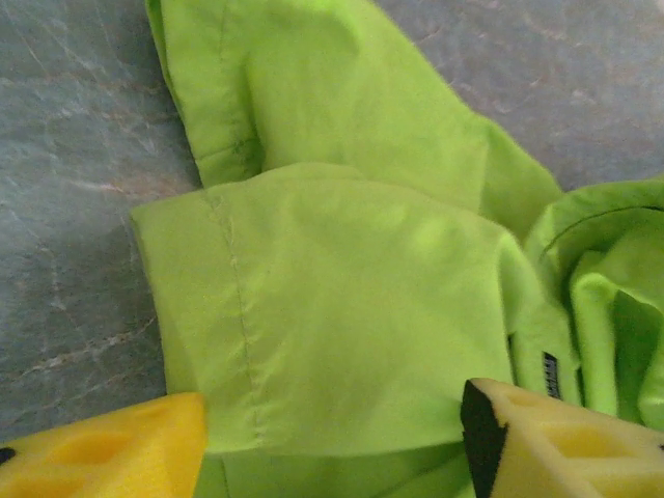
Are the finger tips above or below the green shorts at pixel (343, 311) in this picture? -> In the picture, the finger tips are below the green shorts at pixel (343, 311).
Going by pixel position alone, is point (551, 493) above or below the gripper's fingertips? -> In the picture, point (551, 493) is below the gripper's fingertips.
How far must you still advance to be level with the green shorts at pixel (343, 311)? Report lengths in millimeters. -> 28 mm in the pointing direction.
